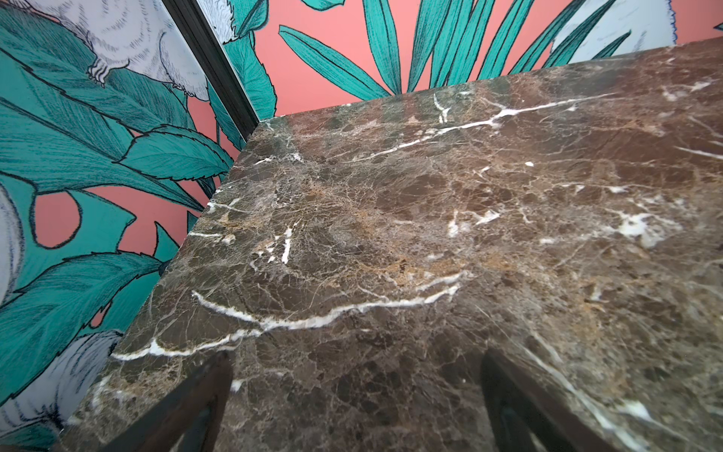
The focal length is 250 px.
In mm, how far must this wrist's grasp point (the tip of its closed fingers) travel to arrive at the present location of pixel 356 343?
81

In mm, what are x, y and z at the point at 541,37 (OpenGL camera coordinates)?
(248, 223, -335)

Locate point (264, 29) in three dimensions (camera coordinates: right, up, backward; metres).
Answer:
(-0.130, 0.257, -0.370)

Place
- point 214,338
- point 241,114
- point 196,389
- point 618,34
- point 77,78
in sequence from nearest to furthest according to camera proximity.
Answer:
point 196,389, point 214,338, point 77,78, point 618,34, point 241,114

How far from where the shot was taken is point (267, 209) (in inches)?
11.08

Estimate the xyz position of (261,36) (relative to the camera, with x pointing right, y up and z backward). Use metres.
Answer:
(-0.138, 0.252, -0.378)

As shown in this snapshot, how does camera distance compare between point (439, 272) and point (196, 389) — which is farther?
point (439, 272)

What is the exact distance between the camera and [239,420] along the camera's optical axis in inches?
6.23

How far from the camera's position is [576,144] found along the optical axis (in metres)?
0.23

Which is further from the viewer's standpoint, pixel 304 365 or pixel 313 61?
pixel 313 61

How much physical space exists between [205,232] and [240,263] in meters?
0.07

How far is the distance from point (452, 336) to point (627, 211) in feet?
0.51

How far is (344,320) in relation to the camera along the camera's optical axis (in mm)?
182

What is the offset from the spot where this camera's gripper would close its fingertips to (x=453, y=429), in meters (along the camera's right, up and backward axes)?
(0.053, -0.052, -0.038)

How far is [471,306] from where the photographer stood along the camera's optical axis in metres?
0.17

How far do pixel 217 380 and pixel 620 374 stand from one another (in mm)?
189

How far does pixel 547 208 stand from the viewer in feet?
0.65

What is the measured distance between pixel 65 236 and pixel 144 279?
0.08 m

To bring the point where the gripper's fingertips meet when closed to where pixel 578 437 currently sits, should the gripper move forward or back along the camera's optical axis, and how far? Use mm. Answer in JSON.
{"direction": "back", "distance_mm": 36}

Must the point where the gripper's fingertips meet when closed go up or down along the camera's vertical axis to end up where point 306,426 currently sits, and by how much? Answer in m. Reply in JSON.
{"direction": "down", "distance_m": 0.063}

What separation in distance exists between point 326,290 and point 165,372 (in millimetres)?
131

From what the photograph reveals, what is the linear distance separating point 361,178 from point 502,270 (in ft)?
0.51

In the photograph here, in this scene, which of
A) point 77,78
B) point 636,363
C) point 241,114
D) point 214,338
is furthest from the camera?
point 241,114

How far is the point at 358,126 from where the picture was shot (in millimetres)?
343

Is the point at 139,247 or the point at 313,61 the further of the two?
the point at 313,61

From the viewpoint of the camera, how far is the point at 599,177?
0.20 metres

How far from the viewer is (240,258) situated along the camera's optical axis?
0.800 feet
